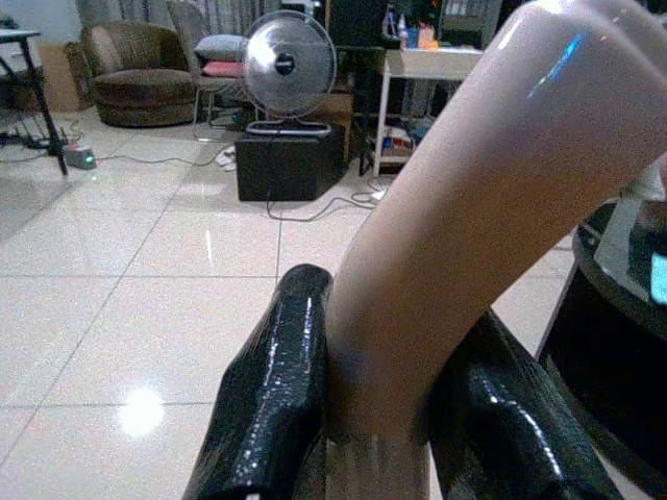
<question>Camera distance of the surface at <152, 406>? Answer in millimeters.</question>
<answer>930 mm</answer>
<question>In this photo, does the surface at <93, 472> lie less than 2000 mm from the point the shot was taken from? Write 1 for yes and 0 for no.</question>
<answer>1</answer>
<question>How far off is the surface at <43, 407> from whoever took this picture? Answer in millimeters.</question>
<answer>915 mm</answer>
<question>Which is at a greater distance from the camera, the surface at <427, 438> or the surface at <105, 322>?</question>
<answer>the surface at <105, 322></answer>
